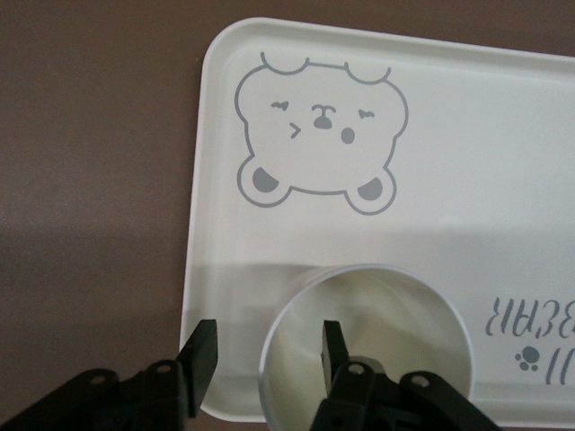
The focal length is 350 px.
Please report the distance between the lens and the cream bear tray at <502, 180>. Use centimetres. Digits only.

21.5

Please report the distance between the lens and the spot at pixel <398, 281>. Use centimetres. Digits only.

18.0

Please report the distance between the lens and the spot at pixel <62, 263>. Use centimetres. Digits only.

19.1

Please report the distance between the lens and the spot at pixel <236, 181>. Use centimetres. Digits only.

19.9

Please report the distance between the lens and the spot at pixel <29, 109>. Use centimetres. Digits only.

19.2

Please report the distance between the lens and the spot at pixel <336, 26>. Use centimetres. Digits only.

21.0

